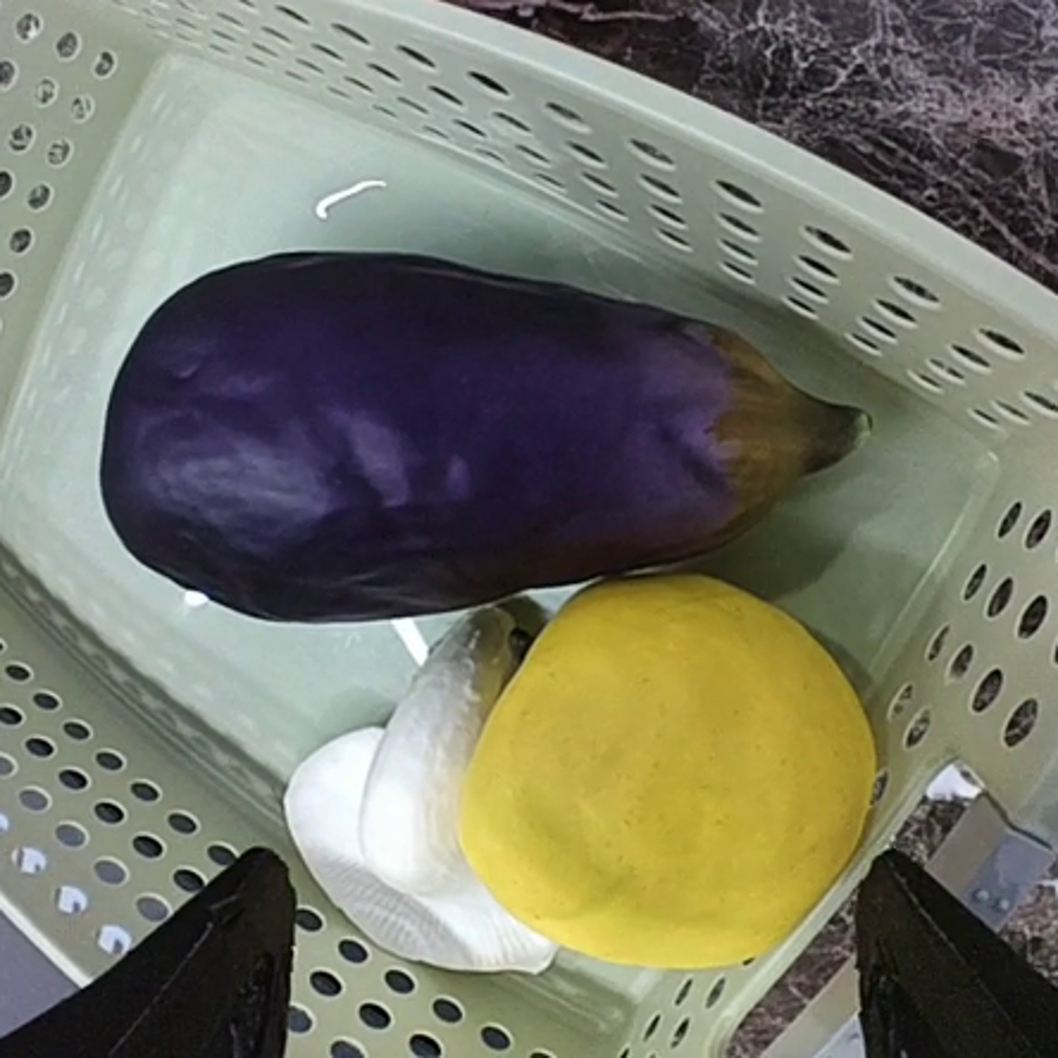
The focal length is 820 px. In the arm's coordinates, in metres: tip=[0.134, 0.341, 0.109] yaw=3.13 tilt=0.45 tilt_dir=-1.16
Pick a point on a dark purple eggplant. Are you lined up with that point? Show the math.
Dark purple eggplant: pixel (349, 437)
Spot straight below the gripper: (607, 823)
Offset right in the image ≈ -0.043 m
Offset up in the image ≈ 0.059 m
Image right, in the arm's axes = (cos(yaw), sin(yaw)) = (cos(3.13), sin(3.13)) = (-1.000, 0.012)
Image up, in the arm's axes = (-sin(yaw), cos(yaw)) = (-0.012, -1.000)
Move = offset right · image right + offset up · image up = -0.043 · (-1.000, 0.012) + 0.059 · (-0.012, -1.000) = (0.042, -0.060) m
Target = tip + move = (0.134, 0.341) + (0.042, -0.060) = (0.176, 0.281) m
Length of the move = √(0.042² + (-0.060)²) = 0.073 m
Lined up (within 0.02 m)? 0.073 ≥ 0.02, so no
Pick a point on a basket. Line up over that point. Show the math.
Basket: pixel (158, 110)
Spot straight below the gripper: (607, 823)
Offset right in the image ≈ -0.145 m
Offset up in the image ≈ 0.161 m
Image right, in the arm's axes = (cos(yaw), sin(yaw)) = (cos(3.13), sin(3.13)) = (-1.000, 0.012)
Image up, in the arm's axes = (-sin(yaw), cos(yaw)) = (-0.012, -1.000)
Move = offset right · image right + offset up · image up = -0.145 · (-1.000, 0.012) + 0.161 · (-0.012, -1.000) = (0.143, -0.163) m
Target = tip + move = (0.134, 0.341) + (0.143, -0.163) = (0.277, 0.178) m
Length of the move = √(0.143² + (-0.163)²) = 0.217 m
Lined up before moving (within 0.02 m)? 0.217 ≥ 0.02, so no
